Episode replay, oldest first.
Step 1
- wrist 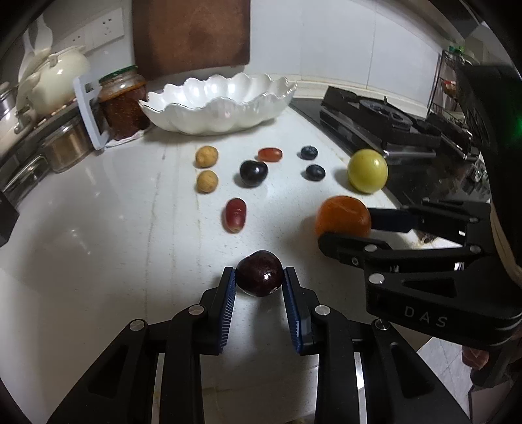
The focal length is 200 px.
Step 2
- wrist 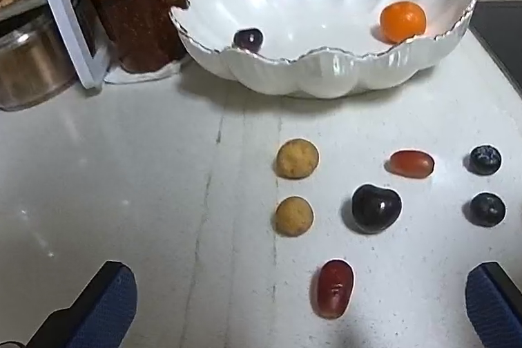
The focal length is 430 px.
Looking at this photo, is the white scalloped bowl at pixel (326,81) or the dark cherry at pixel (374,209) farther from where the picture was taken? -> the white scalloped bowl
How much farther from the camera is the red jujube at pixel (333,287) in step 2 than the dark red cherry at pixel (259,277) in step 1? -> 95mm
